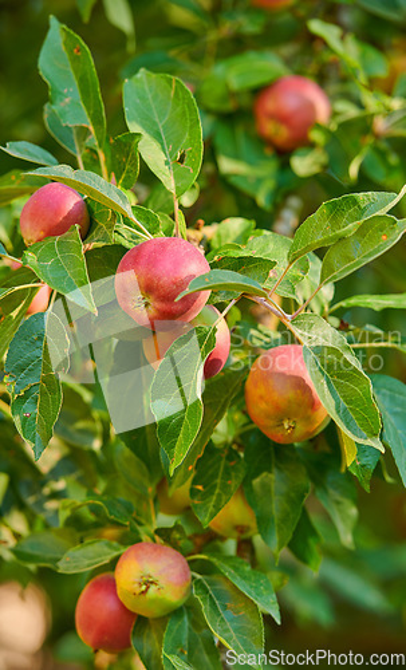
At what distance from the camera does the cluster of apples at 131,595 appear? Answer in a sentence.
From where the picture was taken, the cluster of apples at 131,595 is about 0.749 m away.
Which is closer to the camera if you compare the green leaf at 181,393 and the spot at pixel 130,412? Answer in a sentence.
Comparing the green leaf at 181,393 and the spot at pixel 130,412, the smaller distance from the camera belongs to the green leaf at 181,393.
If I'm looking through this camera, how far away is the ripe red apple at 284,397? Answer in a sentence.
Looking through the camera, the ripe red apple at 284,397 is about 0.720 m away.
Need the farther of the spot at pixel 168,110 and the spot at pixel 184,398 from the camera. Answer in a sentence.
Comparing how far the spot at pixel 168,110 and the spot at pixel 184,398 are from the camera, the farther is the spot at pixel 168,110.
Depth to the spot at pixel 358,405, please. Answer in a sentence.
The spot at pixel 358,405 is at a depth of 0.669 m.
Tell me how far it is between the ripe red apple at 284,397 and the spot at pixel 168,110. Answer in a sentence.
Between the ripe red apple at 284,397 and the spot at pixel 168,110, the distance is 0.228 m.
